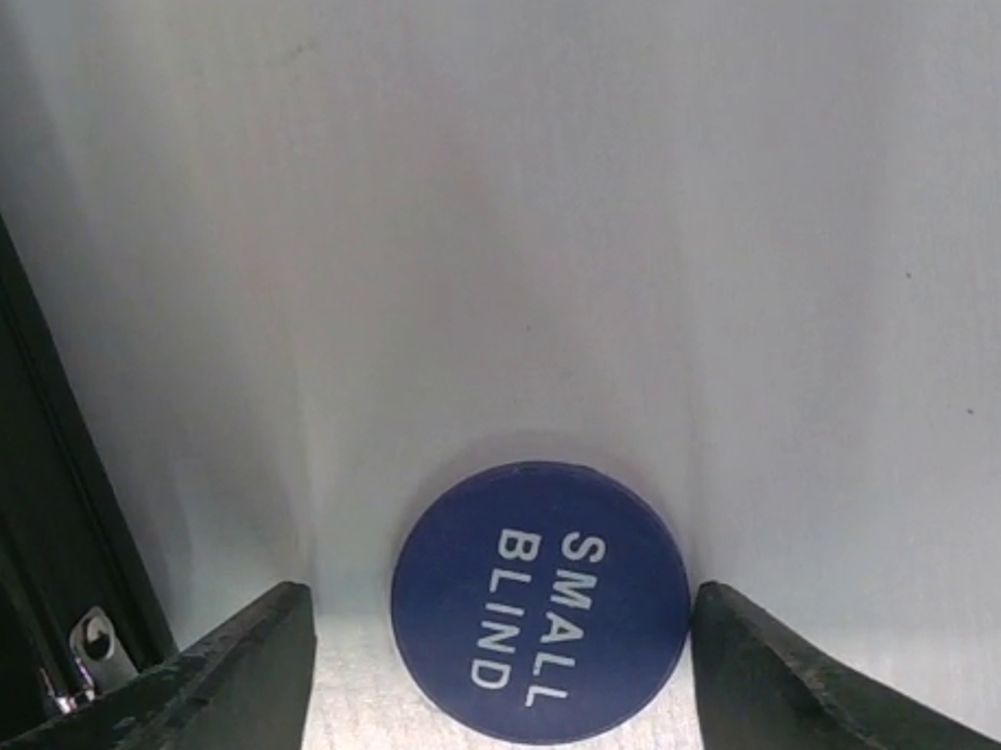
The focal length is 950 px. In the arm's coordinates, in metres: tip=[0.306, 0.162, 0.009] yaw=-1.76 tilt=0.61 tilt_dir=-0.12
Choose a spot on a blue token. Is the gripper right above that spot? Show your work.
Blue token: at (543, 602)
Where the gripper would land: (502, 599)
Error right in the picture: about 0.007 m
Error up in the picture: about 0.000 m
Picture right, in the arm's axes = (cos(yaw), sin(yaw)) = (cos(-1.76), sin(-1.76)) = (-0.188, -0.982)
Picture up, in the arm's axes = (-sin(yaw), cos(yaw)) = (0.982, -0.188)
Move = error right * picture right + error up * picture up = 0.007 * (-0.188, -0.982) + 0.000 * (0.982, -0.188) = (-0.001, -0.007) m
Goal = tip + move = (0.306, 0.162) + (-0.001, -0.007) = (0.305, 0.155) m
Length of the move = sqrt((-0.001)^2 + (-0.007)^2) = 0.007 m
Lined up (within 0.02 m)? 0.007 < 0.02, so yes
